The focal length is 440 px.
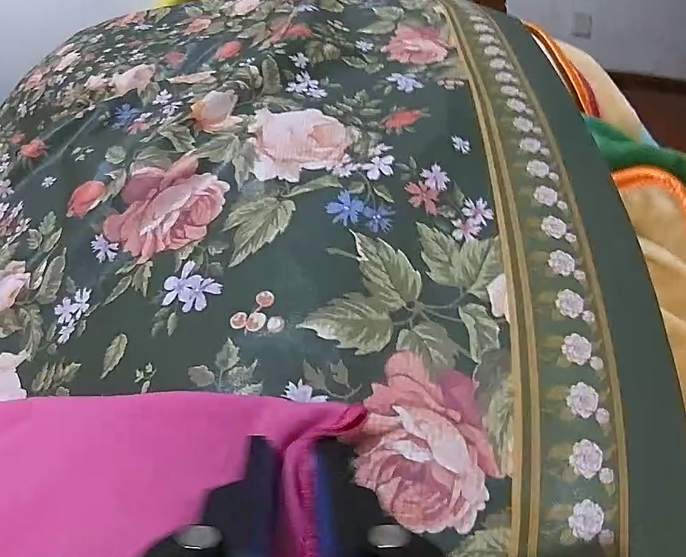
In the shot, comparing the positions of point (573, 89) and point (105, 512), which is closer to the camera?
point (105, 512)

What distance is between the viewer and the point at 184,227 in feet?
0.636

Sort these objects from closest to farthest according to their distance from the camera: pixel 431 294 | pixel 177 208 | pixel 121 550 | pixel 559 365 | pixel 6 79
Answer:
pixel 121 550
pixel 559 365
pixel 431 294
pixel 177 208
pixel 6 79

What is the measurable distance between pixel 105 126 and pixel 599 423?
320 mm

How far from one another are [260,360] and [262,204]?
7.8cm

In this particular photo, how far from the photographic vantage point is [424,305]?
0.153 metres

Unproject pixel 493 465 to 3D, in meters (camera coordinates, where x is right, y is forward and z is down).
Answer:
(0.044, 0.113, 0.051)

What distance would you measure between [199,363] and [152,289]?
0.049m

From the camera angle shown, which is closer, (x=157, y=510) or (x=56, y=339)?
(x=157, y=510)

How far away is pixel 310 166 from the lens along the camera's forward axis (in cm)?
20.6

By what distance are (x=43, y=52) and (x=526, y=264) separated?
163.1 cm

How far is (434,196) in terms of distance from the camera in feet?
0.601

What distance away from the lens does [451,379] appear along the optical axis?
134 mm

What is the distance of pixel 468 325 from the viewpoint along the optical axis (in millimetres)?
146

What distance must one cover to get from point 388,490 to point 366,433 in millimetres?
19

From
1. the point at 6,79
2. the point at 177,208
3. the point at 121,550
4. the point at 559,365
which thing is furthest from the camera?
the point at 6,79

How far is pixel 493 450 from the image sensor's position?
4.57 inches

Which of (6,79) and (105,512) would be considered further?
(6,79)

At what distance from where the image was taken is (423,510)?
105mm

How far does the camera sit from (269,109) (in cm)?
23.6

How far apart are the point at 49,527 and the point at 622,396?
0.187m

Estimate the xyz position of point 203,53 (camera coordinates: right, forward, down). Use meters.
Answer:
(-0.141, 0.423, -0.251)

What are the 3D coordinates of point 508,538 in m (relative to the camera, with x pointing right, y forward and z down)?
(0.047, 0.098, 0.067)
